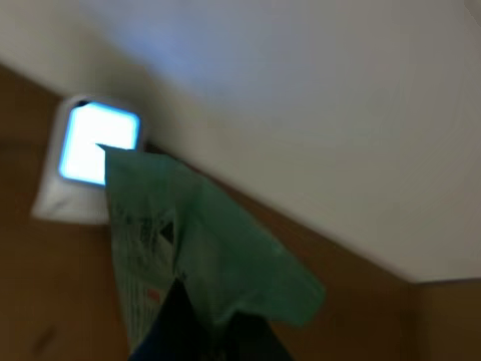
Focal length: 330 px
Prompt: With depth held fixed, what translation aligns the gripper with the pale teal packet located at (242, 275), in cm?
Response: right: 0.9 cm, up: 1.9 cm

Prompt: how far away is the pale teal packet located at (242, 275) from the camera in this shot
I need it in cm.
Response: 7.6 cm

